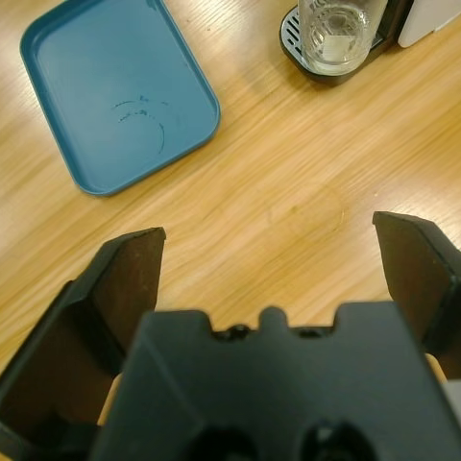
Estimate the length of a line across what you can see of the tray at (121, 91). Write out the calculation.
Actual size ≈ 17.1 cm
Opposite edges: (47, 121), (186, 44)
Apparent size = √((186 - 47)² + (121 - 44)²) = 159 px
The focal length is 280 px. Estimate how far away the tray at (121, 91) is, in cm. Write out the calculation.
Depth = focal length · actual size / apparent size = 280 · 17.1 / 159 = 30.1 cm
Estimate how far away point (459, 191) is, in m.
0.270
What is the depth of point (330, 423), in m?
0.041
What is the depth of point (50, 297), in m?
0.295
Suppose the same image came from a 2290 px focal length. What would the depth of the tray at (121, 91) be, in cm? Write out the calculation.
Depth = focal length · actual size / apparent size = 2290 · 17.1 / 159 = 246.3 cm
